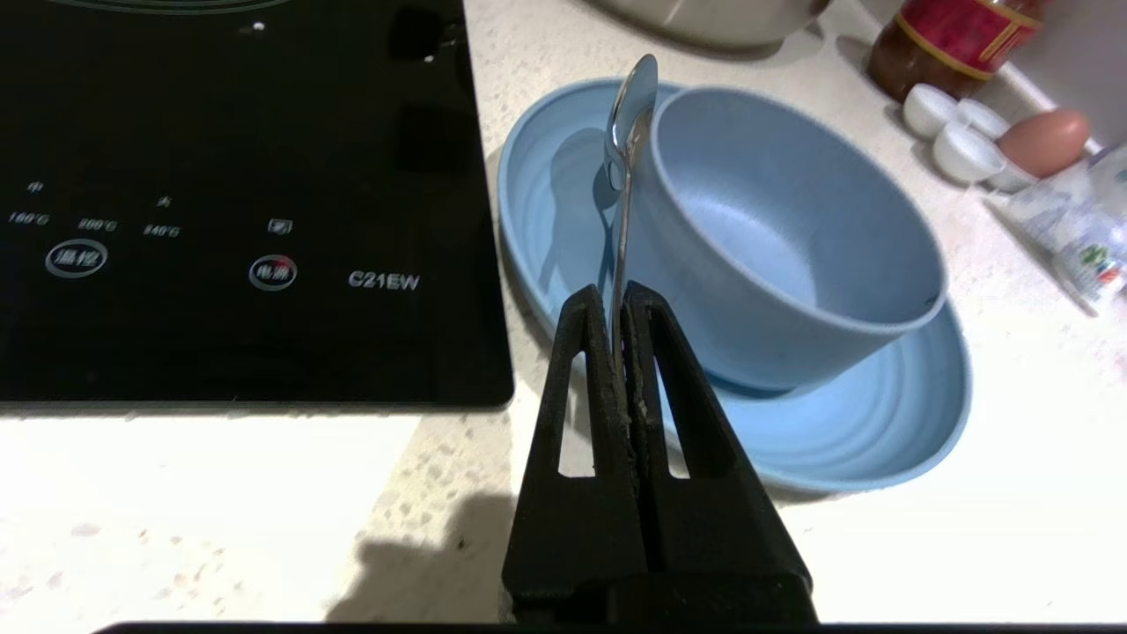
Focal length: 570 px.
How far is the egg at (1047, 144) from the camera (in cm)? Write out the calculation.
Real span ~ 4.0 cm
Endpoints: (1034, 116), (1060, 170)
Span in the image = sqrt((1060 - 1034)**2 + (170 - 116)**2) = 60 px
Depth = focal length * real span / span in the image = 570 * 4.0 / 60 = 38.0 cm
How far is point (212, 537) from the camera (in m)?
0.131
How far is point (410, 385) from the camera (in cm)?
16.4
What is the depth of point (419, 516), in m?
0.148
